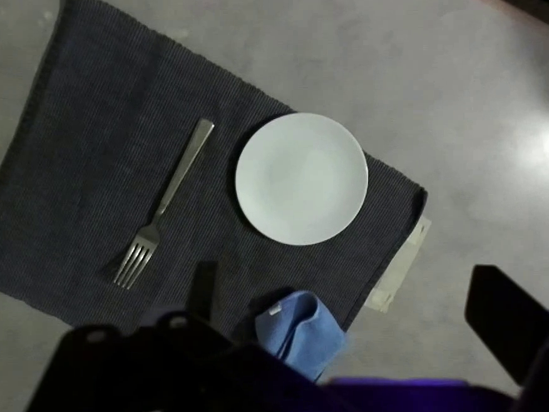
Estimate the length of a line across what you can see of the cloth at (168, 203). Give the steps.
Physical size ≈ 42.2 cm
Edges: (17, 129), (365, 299)
Size in the image = √((365 - 17)² + (299 - 129)²) = 387 px
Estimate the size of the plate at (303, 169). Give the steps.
Physical size ≈ 13.9 cm
Edges: (301, 113), (301, 245)
Size in the image = 245 - 113 = 132 px
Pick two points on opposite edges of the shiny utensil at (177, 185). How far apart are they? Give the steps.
Physical size ≈ 20.7 cm
Edges: (121, 286), (212, 123)
Size in the image = √((212 - 121)² + (286 - 123)²) = 187 px
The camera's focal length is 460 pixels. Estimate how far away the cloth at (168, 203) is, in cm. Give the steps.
Distance from the camera = focal length × physical size / size in the image = 460 × 42.2 / 387 = 50.2 cm
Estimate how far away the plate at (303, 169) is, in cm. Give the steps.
Distance from the camera = focal length × physical size / size in the image = 460 × 13.9 / 132 = 48.4 cm
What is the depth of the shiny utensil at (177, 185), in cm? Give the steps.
Distance from the camera = focal length × physical size / size in the image = 460 × 20.7 / 187 = 50.9 cm
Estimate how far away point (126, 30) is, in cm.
46.6
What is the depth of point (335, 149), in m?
0.482
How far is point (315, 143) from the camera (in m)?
0.482
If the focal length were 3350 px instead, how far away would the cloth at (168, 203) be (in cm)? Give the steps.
Distance from the camera = focal length × physical size / size in the image = 3350 × 42.2 / 387 = 365.3 cm
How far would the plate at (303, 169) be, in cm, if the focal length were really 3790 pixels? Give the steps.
Distance from the camera = focal length × physical size / size in the image = 3790 × 13.9 / 132 = 399.1 cm
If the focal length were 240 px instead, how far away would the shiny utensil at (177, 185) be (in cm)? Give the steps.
Distance from the camera = focal length × physical size / size in the image = 240 × 20.7 / 187 = 26.6 cm
